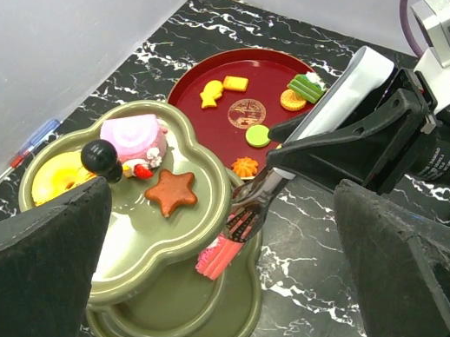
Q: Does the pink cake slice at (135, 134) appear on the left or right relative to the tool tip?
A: Left.
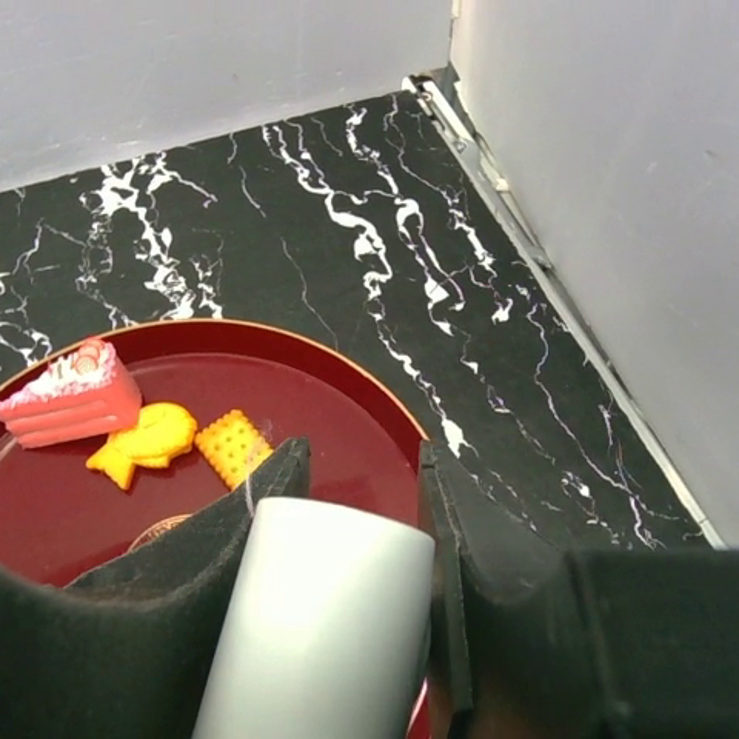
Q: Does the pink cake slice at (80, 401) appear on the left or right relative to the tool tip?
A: Left.
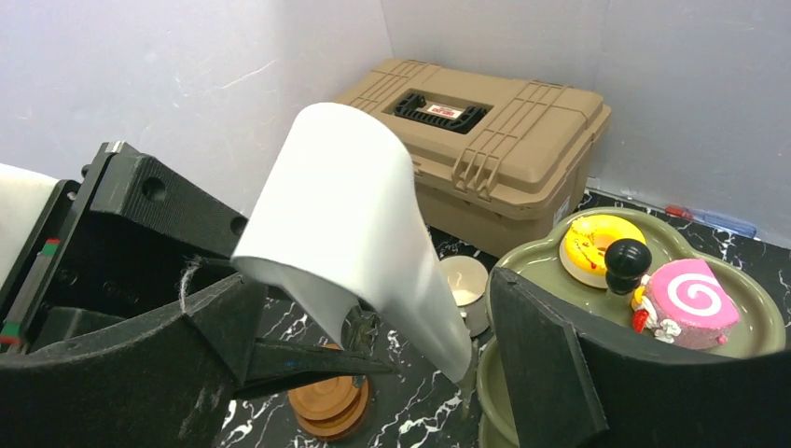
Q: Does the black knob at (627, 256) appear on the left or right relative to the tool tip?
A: Right.
